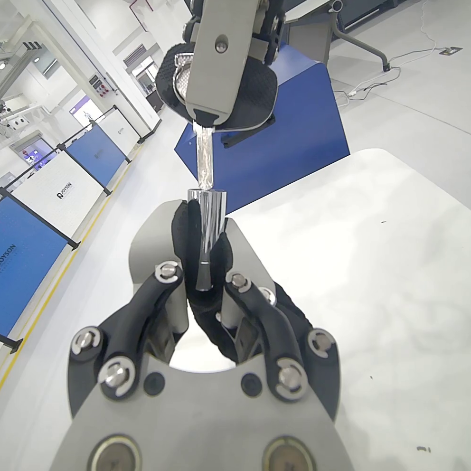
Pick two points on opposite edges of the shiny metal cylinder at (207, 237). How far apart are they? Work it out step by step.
Physical span: about 4.9 cm
Opposite edges: (207, 190), (207, 290)
Span in pixels = 290 - 190 = 100 px
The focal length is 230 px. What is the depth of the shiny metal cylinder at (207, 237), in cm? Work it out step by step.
Distance from the camera = focal length * physical span / span in pixels = 230 * 4.9 / 100 = 11.3 cm
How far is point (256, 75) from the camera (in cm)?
10.8
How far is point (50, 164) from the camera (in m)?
3.495
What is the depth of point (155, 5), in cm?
517.2
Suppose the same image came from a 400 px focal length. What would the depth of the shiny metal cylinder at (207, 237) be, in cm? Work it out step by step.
Distance from the camera = focal length * physical span / span in pixels = 400 * 4.9 / 100 = 19.6 cm
